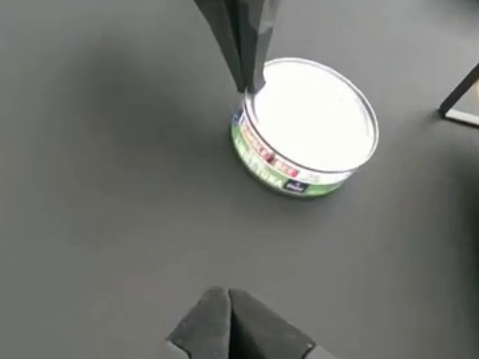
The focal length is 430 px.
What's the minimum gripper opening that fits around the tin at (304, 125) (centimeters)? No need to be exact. 7
